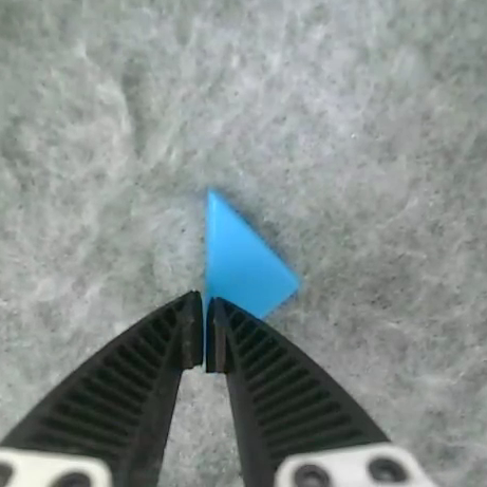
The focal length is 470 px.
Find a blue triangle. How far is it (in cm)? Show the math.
Position in the image: (247, 275)
Opposite edges: (206, 284), (258, 235)
Apparent size = sqrt((258 - 206)^2 + (284 - 235)^2) = 71 px
Physical size ≈ 1.9 cm
Distance = focal length * physical size / apparent size = 470 * 1.9 / 71 = 12.6 cm
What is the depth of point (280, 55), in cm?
11.5
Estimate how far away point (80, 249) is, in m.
0.123
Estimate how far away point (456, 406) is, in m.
0.147
